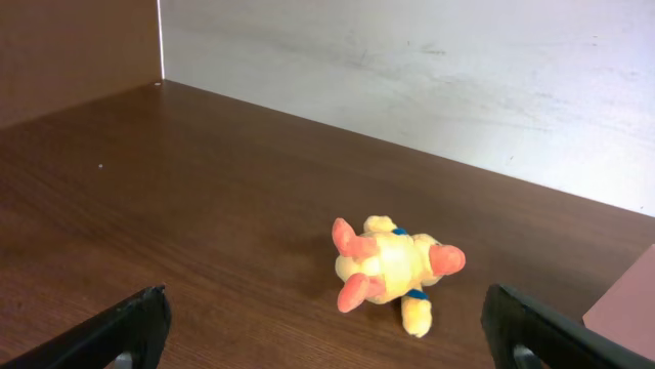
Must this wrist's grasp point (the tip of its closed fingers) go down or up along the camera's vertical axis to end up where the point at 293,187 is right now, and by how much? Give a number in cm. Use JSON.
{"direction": "up", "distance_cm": 3.2}

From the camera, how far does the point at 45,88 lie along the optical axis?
0.493 m

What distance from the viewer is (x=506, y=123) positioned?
0.554 metres

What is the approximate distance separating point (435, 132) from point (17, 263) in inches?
22.76

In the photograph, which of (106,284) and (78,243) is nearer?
(106,284)

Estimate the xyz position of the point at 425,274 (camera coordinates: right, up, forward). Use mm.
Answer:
(87, -80, 299)

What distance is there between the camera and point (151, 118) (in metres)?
0.547

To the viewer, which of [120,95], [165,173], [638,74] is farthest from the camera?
[120,95]

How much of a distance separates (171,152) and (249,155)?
10.8 cm

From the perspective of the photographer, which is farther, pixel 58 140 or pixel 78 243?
pixel 58 140

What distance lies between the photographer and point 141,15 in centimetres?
61.8

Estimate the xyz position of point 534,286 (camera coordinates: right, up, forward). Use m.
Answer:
(0.228, -0.112, 0.364)

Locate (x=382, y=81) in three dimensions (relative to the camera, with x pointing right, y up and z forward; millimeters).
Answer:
(94, 183, 583)

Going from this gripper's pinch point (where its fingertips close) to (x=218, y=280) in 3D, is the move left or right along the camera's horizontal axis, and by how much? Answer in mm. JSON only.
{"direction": "left", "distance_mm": 99}

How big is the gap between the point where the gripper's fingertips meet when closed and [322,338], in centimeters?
19.7

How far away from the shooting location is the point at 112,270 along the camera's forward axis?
29.0 cm

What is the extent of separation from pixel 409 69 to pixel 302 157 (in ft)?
0.780

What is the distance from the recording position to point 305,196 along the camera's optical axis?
436mm

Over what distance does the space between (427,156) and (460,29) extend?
212 mm

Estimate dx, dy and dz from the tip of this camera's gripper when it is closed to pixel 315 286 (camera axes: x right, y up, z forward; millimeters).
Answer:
(-11, -62, 219)

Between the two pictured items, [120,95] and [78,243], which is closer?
[78,243]

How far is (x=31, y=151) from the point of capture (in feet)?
1.369

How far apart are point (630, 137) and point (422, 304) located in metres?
0.479

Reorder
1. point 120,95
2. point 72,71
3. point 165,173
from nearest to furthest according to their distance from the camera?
point 165,173 → point 72,71 → point 120,95

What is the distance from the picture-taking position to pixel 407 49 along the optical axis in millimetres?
548

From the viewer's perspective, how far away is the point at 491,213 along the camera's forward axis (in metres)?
0.477

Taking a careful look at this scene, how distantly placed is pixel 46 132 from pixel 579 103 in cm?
78.6
